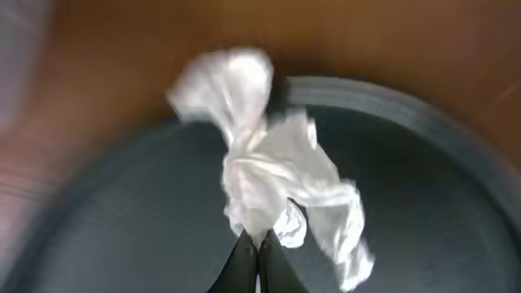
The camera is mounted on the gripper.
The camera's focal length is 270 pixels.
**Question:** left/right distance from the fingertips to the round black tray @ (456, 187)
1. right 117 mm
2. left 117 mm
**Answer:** 1

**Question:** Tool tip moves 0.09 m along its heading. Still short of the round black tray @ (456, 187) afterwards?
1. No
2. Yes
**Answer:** 1

